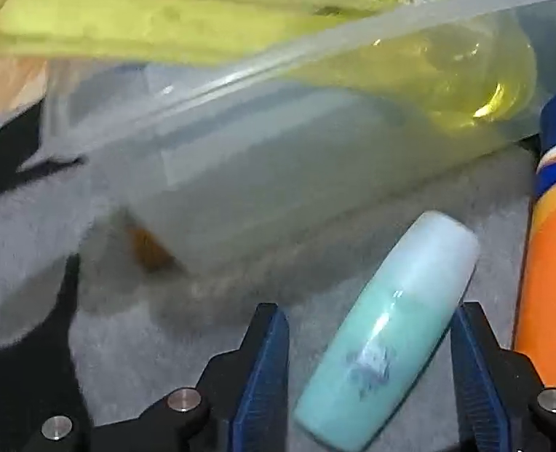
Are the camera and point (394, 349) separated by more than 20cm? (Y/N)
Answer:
N
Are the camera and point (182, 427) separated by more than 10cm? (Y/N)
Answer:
N
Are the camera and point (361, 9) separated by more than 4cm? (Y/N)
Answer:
Y
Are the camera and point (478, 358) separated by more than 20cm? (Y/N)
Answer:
N
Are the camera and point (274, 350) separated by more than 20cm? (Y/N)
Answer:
N
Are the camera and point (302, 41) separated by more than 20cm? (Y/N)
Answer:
N
